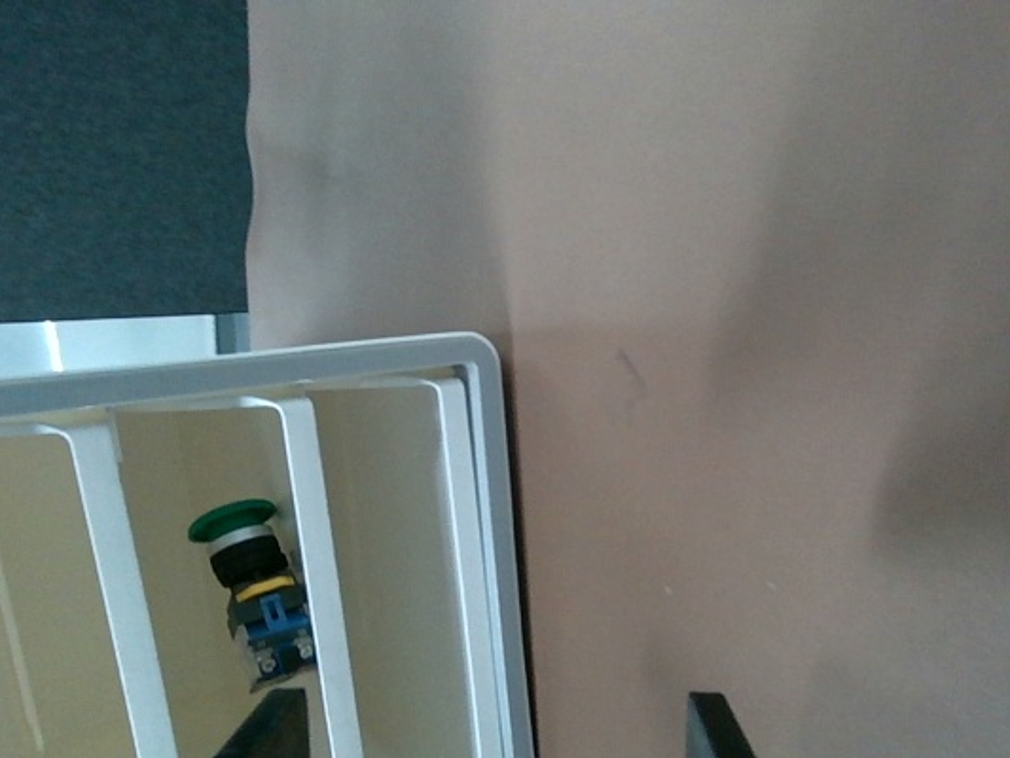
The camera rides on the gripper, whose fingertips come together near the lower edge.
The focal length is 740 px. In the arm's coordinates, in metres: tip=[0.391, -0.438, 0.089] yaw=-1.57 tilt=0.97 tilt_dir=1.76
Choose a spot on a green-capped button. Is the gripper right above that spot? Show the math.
Green-capped button: pixel (239, 580)
Where the gripper would land: (769, 624)
Gap right in the image: about -0.192 m
Gap up in the image: about -0.024 m (measured in the arm's xy plane; from this camera angle, the point appears above the landing spot)
Image right, in the arm's axes = (cos(yaw), sin(yaw)) = (cos(-1.57), sin(-1.57)) = (0.001, -1.000)
Image up, in the arm's axes = (-sin(yaw), cos(yaw)) = (1.000, 0.001)
Move = gap right * image right + gap up * image up = -0.192 * (0.001, -1.000) + (-0.024) * (1.000, 0.001) = (-0.024, 0.192) m
New position = tip + move = (0.391, -0.438) + (-0.024, 0.192) = (0.367, -0.246) m
Distance to move = sqrt((-0.024)^2 + 0.192^2) = 0.193 m
Lined up (within 0.02 m)? 0.193 >= 0.02, so no
